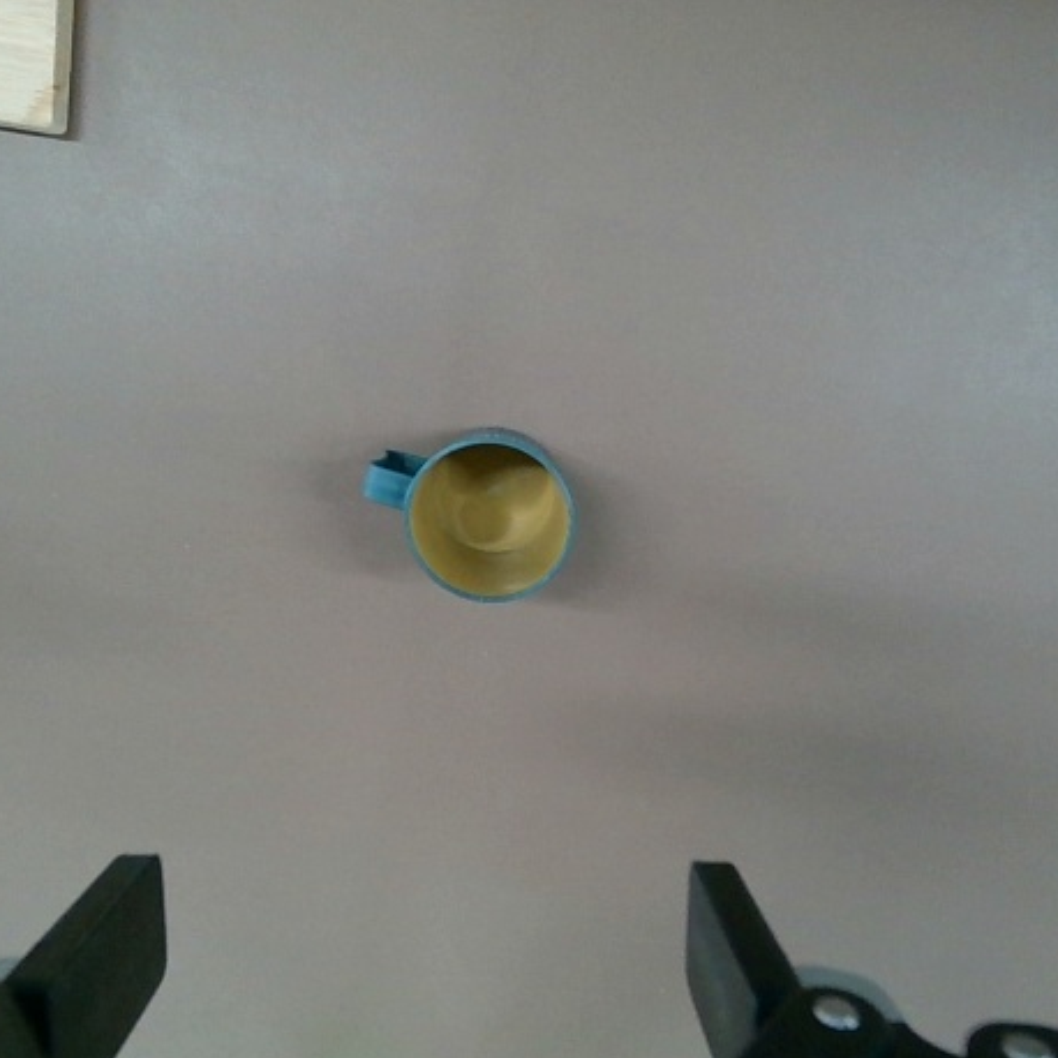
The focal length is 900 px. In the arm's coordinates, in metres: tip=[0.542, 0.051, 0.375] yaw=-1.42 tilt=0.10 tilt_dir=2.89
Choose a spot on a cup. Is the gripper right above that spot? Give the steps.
Cup: pixel (490, 507)
Going straight down, the gripper lands at: (492, 527)
Gap right in the image ≈ -0.001 m
Gap up in the image ≈ 0.012 m
Image right, in the arm's axes = (cos(yaw), sin(yaw)) = (cos(-1.42), sin(-1.42)) = (0.150, -0.989)
Image up, in the arm's axes = (-sin(yaw), cos(yaw)) = (0.989, 0.150)
Move = gap right × image right + gap up × image up = -0.001 × (0.150, -0.989) + 0.012 × (0.989, 0.150) = (0.012, 0.003) m
Target = tip + move = (0.542, 0.051) + (0.012, 0.003) = (0.554, 0.054) m
Distance to move = √(0.012² + 0.003²) = 0.012 m
Lined up (within 0.02 m)? 0.012 < 0.02, so yes
